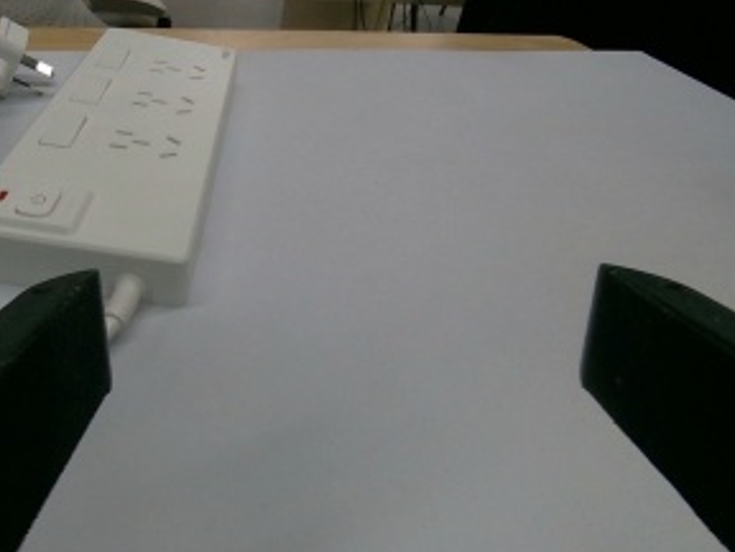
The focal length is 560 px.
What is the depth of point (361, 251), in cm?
27.1
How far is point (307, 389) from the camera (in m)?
0.203
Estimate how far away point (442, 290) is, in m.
0.260
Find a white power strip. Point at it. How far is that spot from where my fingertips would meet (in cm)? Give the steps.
Where the fingertips would meet: pixel (333, 297), depth ≈ 11.4 cm
White power strip: pixel (108, 167), depth ≈ 24.4 cm
Forward = object depth − fingertip depth = 24.4 − 11.4 = 13.0 cm
Right of the fingertips ≈ -8.8 cm
Down from the fingertips ≈ -4.9 cm
Distance = √(forward² + right² + down²) = √(13.0² + (-8.8)² + (-4.9)²) = 16.4 cm
